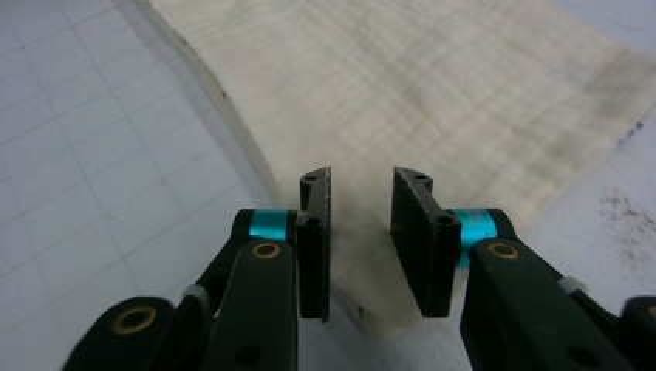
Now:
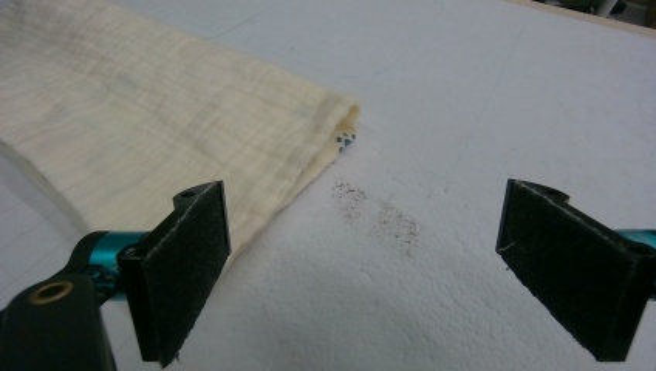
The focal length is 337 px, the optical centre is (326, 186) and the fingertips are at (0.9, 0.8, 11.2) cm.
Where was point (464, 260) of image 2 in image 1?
out of view
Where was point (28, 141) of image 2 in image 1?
[212, 47]
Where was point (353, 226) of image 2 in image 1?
[637, 274]
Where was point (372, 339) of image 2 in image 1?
out of view
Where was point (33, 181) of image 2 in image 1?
[210, 96]
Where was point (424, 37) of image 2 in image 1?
out of view
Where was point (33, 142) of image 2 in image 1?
[217, 50]
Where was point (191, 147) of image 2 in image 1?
[400, 94]
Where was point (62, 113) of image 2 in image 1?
[246, 15]
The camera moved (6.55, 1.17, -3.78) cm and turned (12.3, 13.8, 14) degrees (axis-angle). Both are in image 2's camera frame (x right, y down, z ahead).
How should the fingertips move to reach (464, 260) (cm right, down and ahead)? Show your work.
Match in image 1: out of view, so can't triangulate
Depth ≈ 15.0 cm
Right of the camera = (x - centre x) × depth / focal length = (464 - 326) × 15.0 / 337 = 6.1 cm
Down from the camera = (y - centre y) × depth / focal length = (260 - 186) × 15.0 / 337 = 3.3 cm
Offset = (right, down, depth) - fingertips = (6.1, 3.3, 15.0) - (0.9, 0.8, 11.2) = (5.2, 2.5, 3.8) cm
Between the fingers? no
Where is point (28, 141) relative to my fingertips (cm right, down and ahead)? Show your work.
Match in image 1: (212, 47)
Lens distortion: small
Without the rotation = (212, 47) rotated by (-12.3, -13.8, -14) degrees = (97, 157)
Disparity in x = 97 - 28 = 69 px
Pixels from centre = 97 - 326 = -229 px
Depth = (focal length × move right - pixels from centre × move ahead) / disparity = (337 × 6.55 - (-229) × (-3.78)) / 69 = (2207.35 - 865.62) / 69 = 1341.73 / 69 = 19.4 cm
Right of the camera ≈ -17.4 cm
Down from the camera ≈ -2.6 cm
Offset = (right, down, depth) - fingertips = (-17.4, -2.6, 19.4) - (0.9, 0.8, 11.2) = (-18.3, -3.4, 8.2) cm
Between the fingers? no
